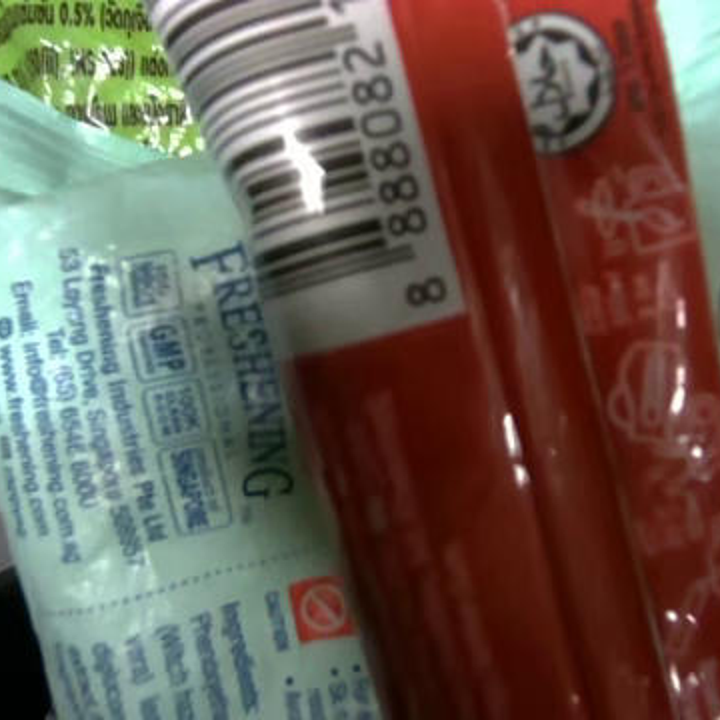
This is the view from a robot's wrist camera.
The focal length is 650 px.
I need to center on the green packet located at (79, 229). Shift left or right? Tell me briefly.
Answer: Left, as far as I can tell.
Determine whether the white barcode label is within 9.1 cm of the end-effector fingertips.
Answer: Yes
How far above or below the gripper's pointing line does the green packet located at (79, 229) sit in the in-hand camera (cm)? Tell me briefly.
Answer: Estimate: 5.8 cm up.
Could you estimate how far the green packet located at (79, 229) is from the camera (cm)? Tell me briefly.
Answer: 5.6 cm or so.
